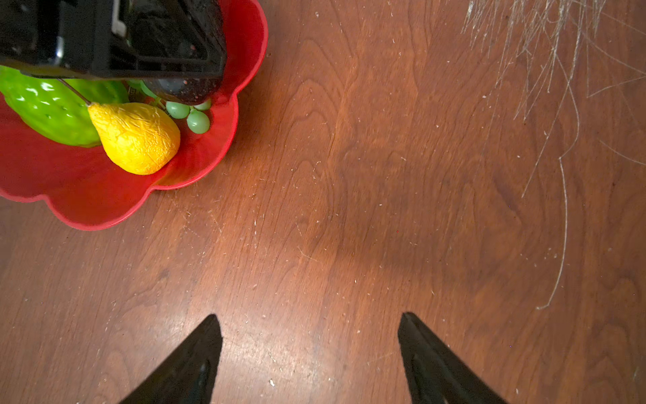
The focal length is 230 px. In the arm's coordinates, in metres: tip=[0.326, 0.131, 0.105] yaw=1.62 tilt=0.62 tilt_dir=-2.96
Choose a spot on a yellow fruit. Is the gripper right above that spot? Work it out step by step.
Yellow fruit: at (138, 131)
Spot straight below the gripper: (320, 278)
Gap right in the picture ≈ -0.138 m
Gap up in the picture ≈ 0.110 m
Picture right, in the arm's axes = (cos(yaw), sin(yaw)) = (cos(1.62), sin(1.62)) = (-0.049, 0.999)
Picture up, in the arm's axes = (-sin(yaw), cos(yaw)) = (-0.999, -0.049)
Move = gap right × picture right + gap up × picture up = -0.138 × (-0.049, 0.999) + 0.110 × (-0.999, -0.049) = (-0.103, -0.143) m
Goal = tip + move = (0.326, 0.131) + (-0.103, -0.143) = (0.223, -0.012) m
Length of the move = √((-0.103)² + (-0.143)²) = 0.176 m
Lined up (within 0.02 m)? 0.176 ≥ 0.02, so no
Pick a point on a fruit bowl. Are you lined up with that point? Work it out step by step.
Fruit bowl: at (88, 191)
Spot straight below the gripper: (320, 278)
Gap right in the picture ≈ -0.188 m
Gap up in the picture ≈ 0.068 m
Picture right, in the arm's axes = (cos(yaw), sin(yaw)) = (cos(1.62), sin(1.62)) = (-0.049, 0.999)
Picture up, in the arm's axes = (-sin(yaw), cos(yaw)) = (-0.999, -0.049)
Move = gap right × picture right + gap up × picture up = -0.188 × (-0.049, 0.999) + 0.068 × (-0.999, -0.049) = (-0.059, -0.191) m
Goal = tip + move = (0.326, 0.131) + (-0.059, -0.191) = (0.267, -0.060) m
Length of the move = √((-0.059)² + (-0.191)²) = 0.200 m
Lined up (within 0.02 m)? 0.200 ≥ 0.02, so no
